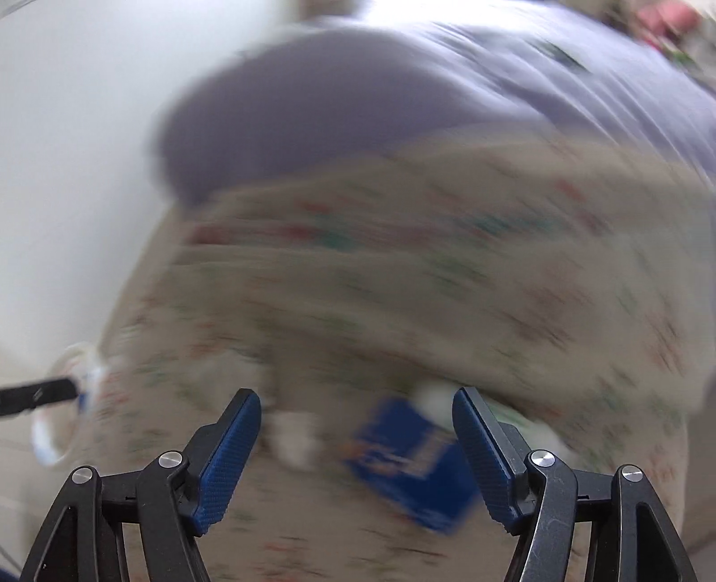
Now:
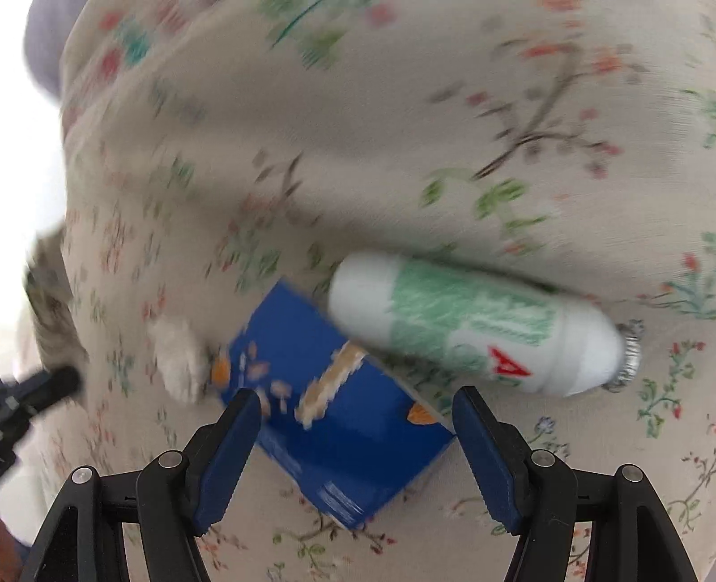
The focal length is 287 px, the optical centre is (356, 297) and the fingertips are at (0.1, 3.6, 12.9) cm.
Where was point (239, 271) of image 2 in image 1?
[353, 388]
